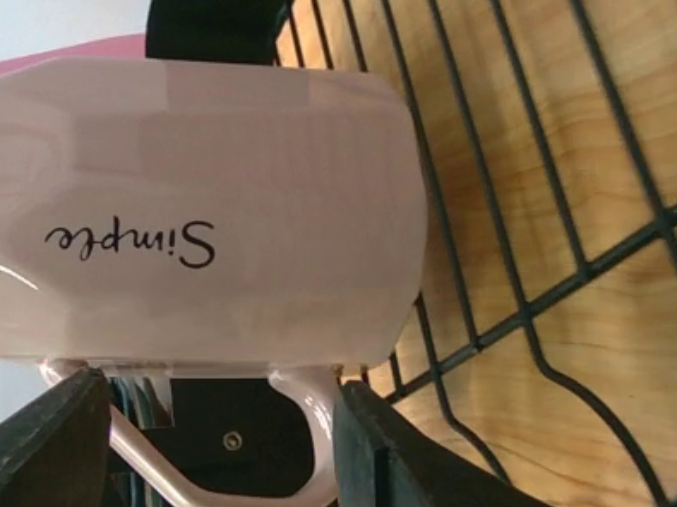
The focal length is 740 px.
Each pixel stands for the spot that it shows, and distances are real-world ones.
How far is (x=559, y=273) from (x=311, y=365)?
0.06 meters

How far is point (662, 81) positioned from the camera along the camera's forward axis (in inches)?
5.89

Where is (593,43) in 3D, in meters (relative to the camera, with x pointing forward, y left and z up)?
(0.165, -0.053, 0.044)

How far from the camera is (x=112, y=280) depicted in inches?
5.79

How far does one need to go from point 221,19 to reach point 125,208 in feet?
0.44

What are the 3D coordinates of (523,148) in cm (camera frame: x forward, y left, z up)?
(18.8, -4.4, 2.5)

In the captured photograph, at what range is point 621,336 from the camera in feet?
0.52

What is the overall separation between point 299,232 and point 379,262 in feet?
0.06

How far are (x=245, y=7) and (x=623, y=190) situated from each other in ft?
0.51

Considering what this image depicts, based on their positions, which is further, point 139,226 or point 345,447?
point 139,226

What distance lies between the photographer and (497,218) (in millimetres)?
192

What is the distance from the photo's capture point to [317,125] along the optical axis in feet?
0.53

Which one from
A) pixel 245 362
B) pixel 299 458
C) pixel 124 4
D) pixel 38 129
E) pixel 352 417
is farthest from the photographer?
pixel 124 4

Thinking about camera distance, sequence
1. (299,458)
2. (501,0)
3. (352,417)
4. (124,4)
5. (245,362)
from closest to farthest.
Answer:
(352,417)
(245,362)
(501,0)
(299,458)
(124,4)

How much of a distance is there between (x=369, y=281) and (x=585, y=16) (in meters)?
0.07

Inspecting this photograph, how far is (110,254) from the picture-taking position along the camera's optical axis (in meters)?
0.15

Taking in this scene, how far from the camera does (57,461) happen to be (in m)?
0.10

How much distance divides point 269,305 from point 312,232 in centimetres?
1.8

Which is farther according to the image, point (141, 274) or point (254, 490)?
point (254, 490)

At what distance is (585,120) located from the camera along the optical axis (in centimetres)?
16.8

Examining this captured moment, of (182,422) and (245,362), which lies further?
(182,422)

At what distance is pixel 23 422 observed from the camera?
10.6 cm

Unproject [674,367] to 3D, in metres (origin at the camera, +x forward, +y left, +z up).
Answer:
(0.146, -0.063, -0.022)
